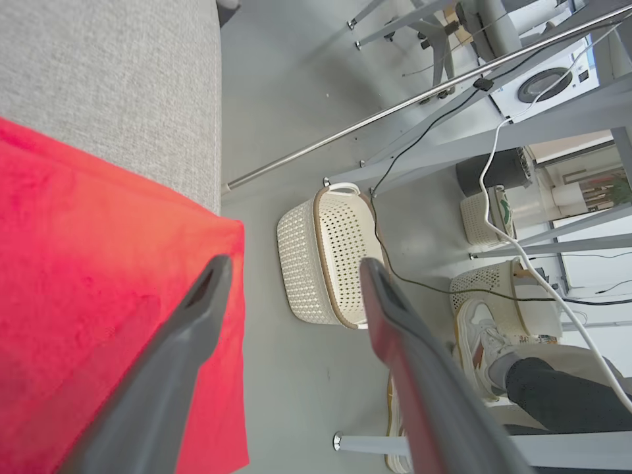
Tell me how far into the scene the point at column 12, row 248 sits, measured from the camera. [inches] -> 4.5
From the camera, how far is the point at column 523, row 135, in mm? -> 654
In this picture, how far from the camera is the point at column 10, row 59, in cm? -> 12.9
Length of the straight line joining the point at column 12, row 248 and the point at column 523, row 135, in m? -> 0.774
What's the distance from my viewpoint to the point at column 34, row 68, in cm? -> 13.7
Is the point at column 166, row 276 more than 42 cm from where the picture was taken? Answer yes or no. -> No.
